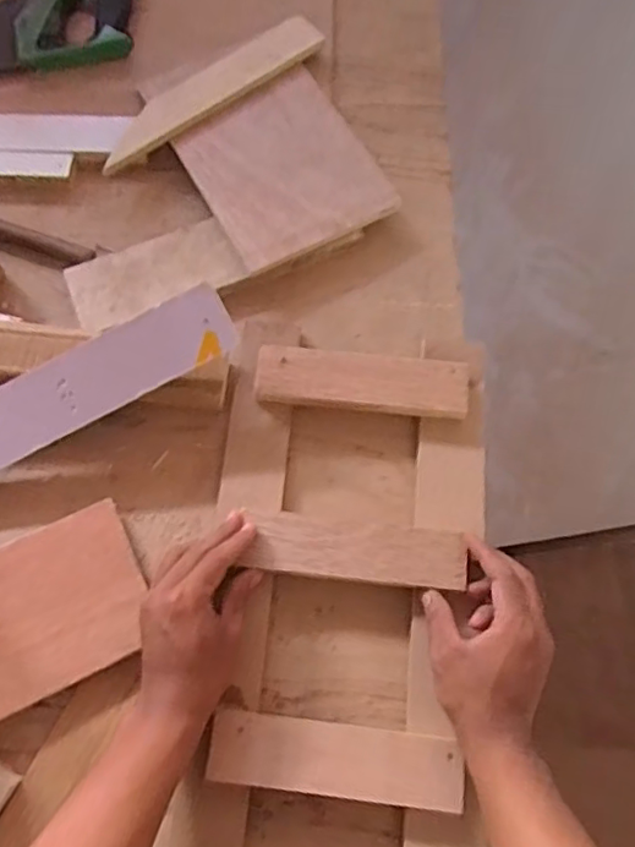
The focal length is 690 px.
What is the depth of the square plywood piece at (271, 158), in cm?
70.0
